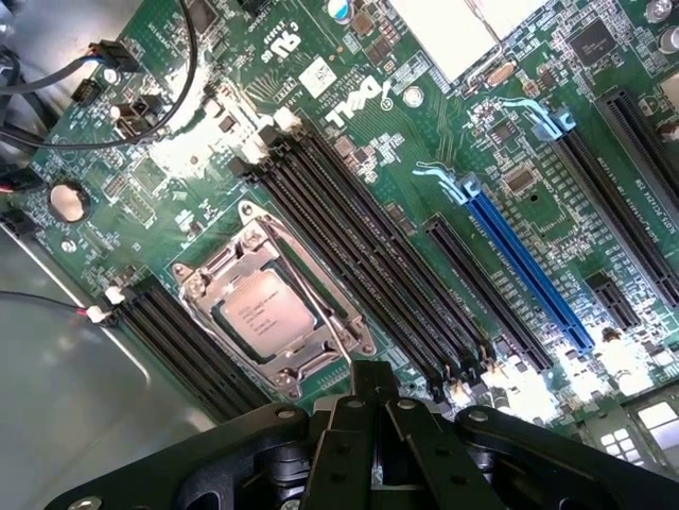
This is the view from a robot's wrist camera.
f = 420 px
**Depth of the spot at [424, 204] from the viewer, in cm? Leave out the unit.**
19.1

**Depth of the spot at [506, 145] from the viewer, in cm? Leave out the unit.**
17.4

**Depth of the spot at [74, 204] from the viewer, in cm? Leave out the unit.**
22.4

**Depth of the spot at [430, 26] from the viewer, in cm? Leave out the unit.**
16.0

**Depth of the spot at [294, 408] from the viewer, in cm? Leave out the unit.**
10.7

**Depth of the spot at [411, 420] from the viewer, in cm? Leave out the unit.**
10.1

